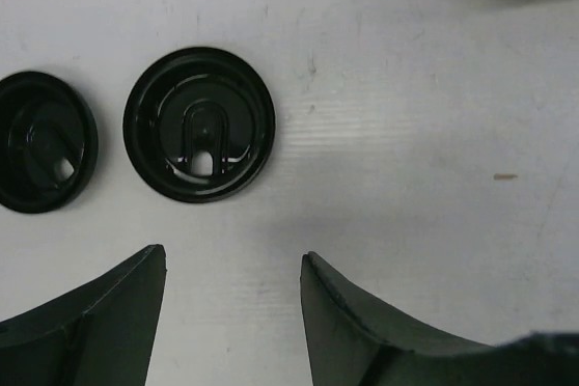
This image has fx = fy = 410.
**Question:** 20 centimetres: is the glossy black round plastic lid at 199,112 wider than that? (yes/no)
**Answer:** No.

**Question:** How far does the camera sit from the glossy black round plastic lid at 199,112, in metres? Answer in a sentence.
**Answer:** From the viewpoint of this photo, the glossy black round plastic lid at 199,112 is 0.251 metres away.

